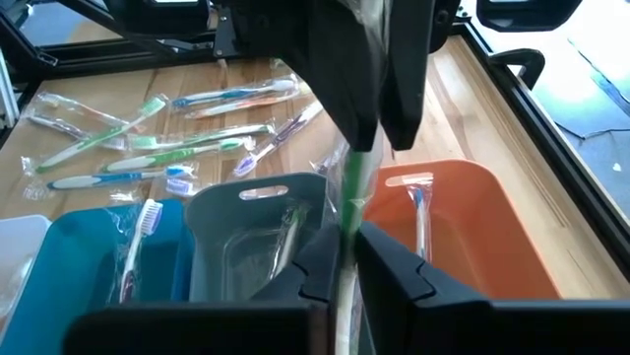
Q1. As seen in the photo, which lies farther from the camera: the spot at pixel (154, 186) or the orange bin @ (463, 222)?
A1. spot at pixel (154, 186)

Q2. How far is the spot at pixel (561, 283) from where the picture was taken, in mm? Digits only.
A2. 310

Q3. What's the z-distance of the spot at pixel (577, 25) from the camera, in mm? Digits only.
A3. 2066

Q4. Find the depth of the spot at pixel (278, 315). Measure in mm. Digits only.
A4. 34

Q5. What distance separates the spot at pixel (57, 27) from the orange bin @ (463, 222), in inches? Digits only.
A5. 31.0

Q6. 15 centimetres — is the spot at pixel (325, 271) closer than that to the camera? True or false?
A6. true

